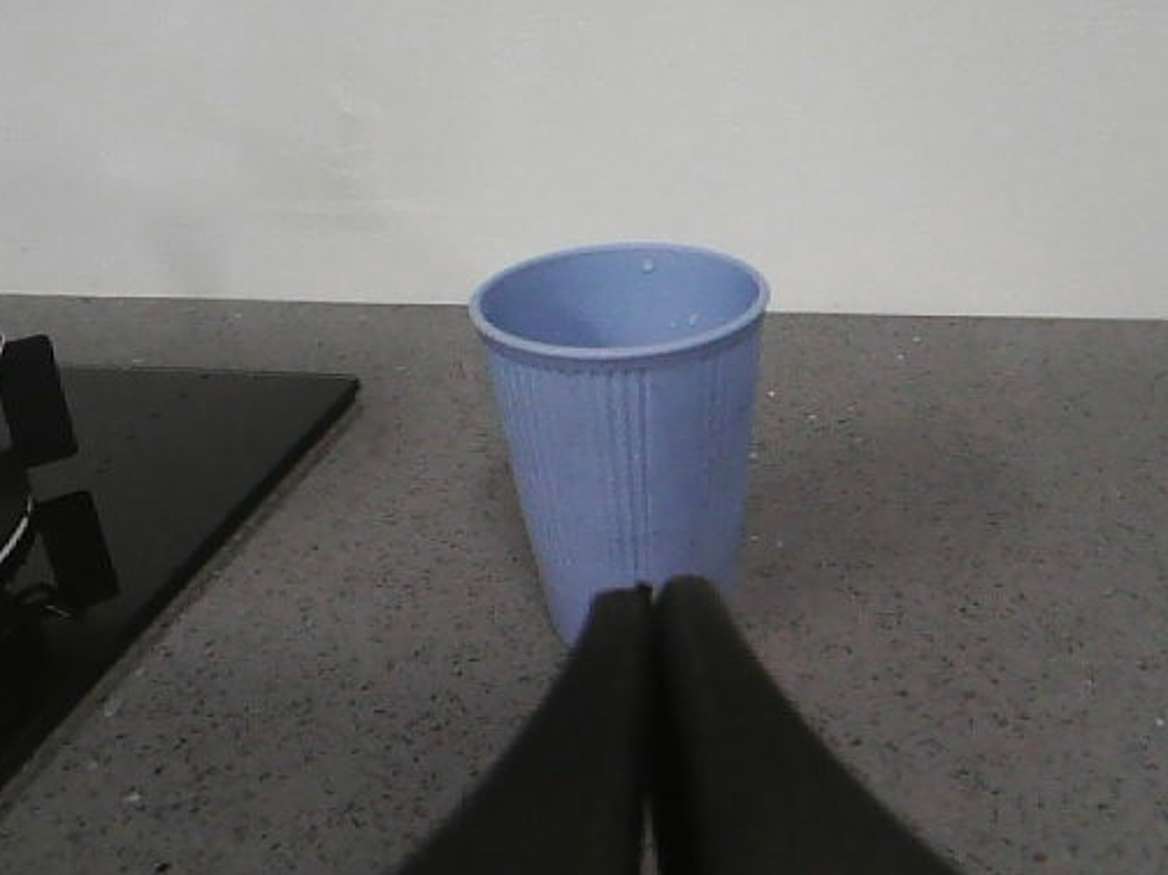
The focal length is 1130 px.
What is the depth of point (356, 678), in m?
0.334
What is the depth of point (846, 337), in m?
0.537
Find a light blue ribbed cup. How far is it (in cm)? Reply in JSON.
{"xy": [593, 395], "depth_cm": 27.9}
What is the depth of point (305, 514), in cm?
41.8
